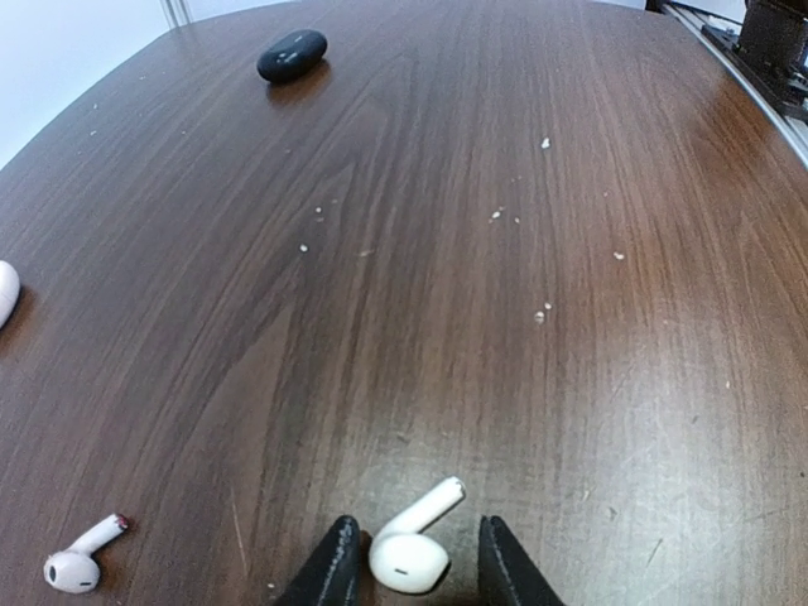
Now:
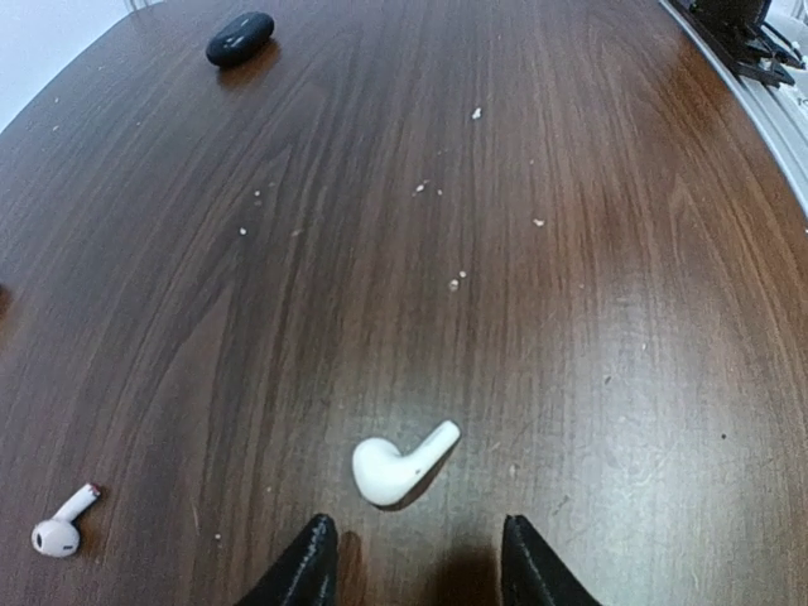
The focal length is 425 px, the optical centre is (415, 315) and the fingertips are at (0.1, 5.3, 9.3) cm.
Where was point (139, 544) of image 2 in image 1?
[172, 587]
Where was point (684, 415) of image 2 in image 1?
[767, 454]
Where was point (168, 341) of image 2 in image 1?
[216, 361]
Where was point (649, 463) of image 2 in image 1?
[737, 504]
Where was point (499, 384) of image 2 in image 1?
[592, 423]
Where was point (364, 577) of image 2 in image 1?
out of view
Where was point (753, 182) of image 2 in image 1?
out of view
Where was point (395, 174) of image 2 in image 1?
[469, 199]
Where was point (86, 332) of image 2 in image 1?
[119, 344]
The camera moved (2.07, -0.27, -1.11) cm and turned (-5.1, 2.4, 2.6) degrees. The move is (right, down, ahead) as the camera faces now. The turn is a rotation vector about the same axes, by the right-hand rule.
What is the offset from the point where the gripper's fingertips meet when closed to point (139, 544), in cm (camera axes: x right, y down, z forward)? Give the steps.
In image 1: (172, 587)
Lens distortion: too large to triangulate
Depth ≈ 10.4 cm
Right of the camera ≈ -8.9 cm
Down from the camera ≈ 7.4 cm
Offset = (right, down, depth) - fingertips = (-8.9, 7.4, 10.4) - (0.1, 5.3, 9.3) = (-9.0, 2.1, 1.1) cm
Between the fingers? no
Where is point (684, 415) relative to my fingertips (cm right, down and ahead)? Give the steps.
In image 1: (767, 454)
Lens distortion: too large to triangulate
Depth ≈ 11.5 cm
Right of the camera ≈ 8.6 cm
Down from the camera ≈ 3.2 cm
Offset = (right, down, depth) - fingertips = (8.6, 3.2, 11.5) - (0.1, 5.3, 9.3) = (8.5, -2.1, 2.2) cm
Between the fingers? no
